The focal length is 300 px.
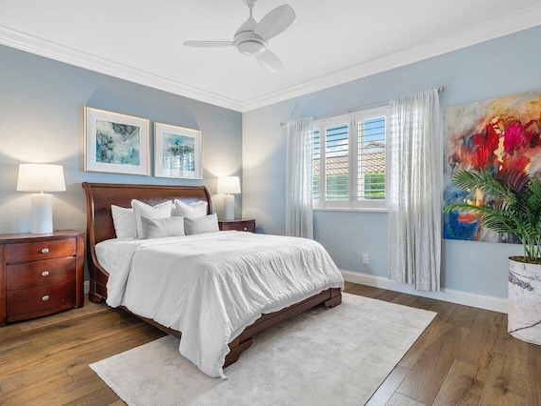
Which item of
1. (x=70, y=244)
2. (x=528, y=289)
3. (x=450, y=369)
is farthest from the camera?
(x=70, y=244)

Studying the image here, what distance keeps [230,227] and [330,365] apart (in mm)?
2868

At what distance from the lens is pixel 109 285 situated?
2871 millimetres

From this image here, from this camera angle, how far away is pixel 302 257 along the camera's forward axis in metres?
2.88

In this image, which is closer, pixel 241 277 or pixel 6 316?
pixel 241 277

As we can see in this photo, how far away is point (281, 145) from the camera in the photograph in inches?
197

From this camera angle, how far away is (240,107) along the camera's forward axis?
18.1 feet

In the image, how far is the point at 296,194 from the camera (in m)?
4.61

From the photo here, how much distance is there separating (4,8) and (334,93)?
3.70m

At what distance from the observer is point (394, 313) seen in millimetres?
2998

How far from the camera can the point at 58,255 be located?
121 inches

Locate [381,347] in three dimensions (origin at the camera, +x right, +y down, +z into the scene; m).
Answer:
(0.86, 1.12, 2.32)

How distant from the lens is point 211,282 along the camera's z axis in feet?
6.76

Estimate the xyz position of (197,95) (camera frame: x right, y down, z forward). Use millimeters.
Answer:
(-1186, -1744, 4863)

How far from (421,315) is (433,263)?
26.6 inches

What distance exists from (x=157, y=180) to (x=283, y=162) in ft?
6.53

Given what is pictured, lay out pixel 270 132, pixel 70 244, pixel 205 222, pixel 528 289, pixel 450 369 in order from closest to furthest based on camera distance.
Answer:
pixel 450 369, pixel 528 289, pixel 70 244, pixel 205 222, pixel 270 132

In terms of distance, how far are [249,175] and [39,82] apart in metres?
3.19

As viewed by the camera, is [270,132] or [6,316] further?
[270,132]

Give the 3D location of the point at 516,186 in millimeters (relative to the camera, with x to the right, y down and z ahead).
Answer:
(2366, -160, 2852)

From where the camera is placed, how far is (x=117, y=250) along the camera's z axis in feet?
9.81

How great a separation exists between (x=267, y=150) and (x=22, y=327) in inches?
154
